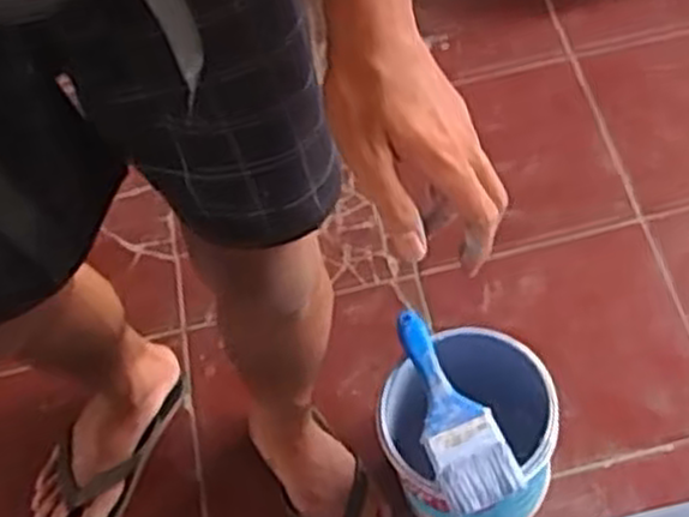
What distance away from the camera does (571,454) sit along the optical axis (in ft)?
3.489

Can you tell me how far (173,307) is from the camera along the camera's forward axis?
51.66 inches

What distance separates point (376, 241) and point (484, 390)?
0.410 metres

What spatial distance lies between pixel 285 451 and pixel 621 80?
0.801 m

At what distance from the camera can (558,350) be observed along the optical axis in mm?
1143

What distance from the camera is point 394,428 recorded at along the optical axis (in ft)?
3.023

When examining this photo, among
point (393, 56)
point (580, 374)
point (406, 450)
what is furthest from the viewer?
point (580, 374)

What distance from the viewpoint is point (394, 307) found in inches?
47.99

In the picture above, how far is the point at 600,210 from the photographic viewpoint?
1257 millimetres

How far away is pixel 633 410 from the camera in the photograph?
3.549 feet

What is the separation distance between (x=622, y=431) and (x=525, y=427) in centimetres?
25.8

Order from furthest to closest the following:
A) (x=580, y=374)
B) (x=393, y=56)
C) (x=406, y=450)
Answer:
1. (x=580, y=374)
2. (x=406, y=450)
3. (x=393, y=56)

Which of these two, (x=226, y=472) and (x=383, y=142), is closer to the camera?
(x=383, y=142)

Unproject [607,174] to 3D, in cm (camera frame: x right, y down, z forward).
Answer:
(39.1, -12.5, 129.1)

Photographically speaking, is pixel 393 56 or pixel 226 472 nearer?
pixel 393 56

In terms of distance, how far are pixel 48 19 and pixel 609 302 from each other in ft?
2.892

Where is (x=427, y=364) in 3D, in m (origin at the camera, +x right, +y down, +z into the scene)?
(0.088, 0.111, 0.928)

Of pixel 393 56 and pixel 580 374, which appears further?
pixel 580 374

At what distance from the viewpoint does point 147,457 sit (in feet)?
3.801

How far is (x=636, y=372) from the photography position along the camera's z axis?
111.0cm

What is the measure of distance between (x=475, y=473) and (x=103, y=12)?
0.560 meters

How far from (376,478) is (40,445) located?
0.419 m

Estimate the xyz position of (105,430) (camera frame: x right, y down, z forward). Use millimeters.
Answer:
(-274, 201, 1082)
